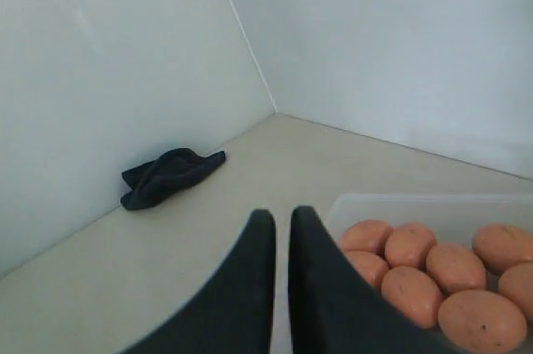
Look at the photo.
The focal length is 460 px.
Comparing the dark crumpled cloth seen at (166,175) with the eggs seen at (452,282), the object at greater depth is the dark crumpled cloth.
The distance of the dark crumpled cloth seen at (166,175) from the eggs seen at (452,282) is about 60 centimeters.
